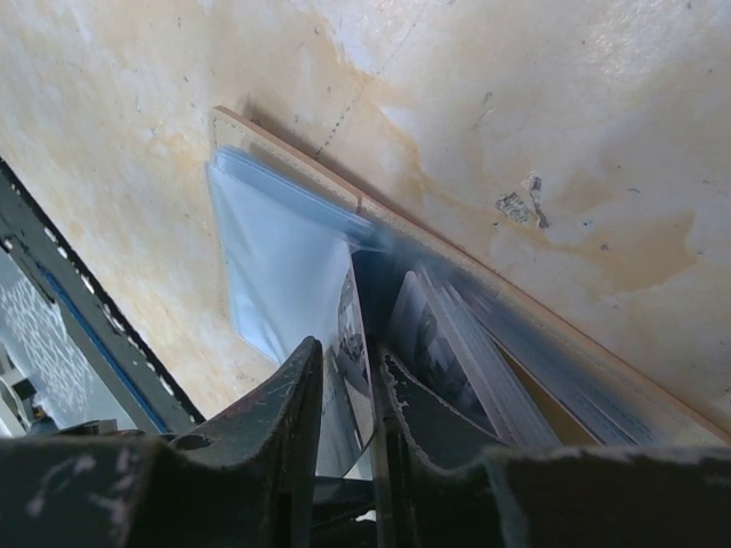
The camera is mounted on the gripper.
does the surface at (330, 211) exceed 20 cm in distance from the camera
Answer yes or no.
no
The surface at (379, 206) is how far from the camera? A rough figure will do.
13 cm
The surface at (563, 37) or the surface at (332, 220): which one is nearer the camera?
the surface at (563, 37)
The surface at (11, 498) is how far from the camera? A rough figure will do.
3 cm
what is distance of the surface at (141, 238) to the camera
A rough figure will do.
25 cm
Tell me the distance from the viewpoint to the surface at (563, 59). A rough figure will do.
9 cm
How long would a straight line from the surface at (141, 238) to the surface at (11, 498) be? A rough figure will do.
24 cm
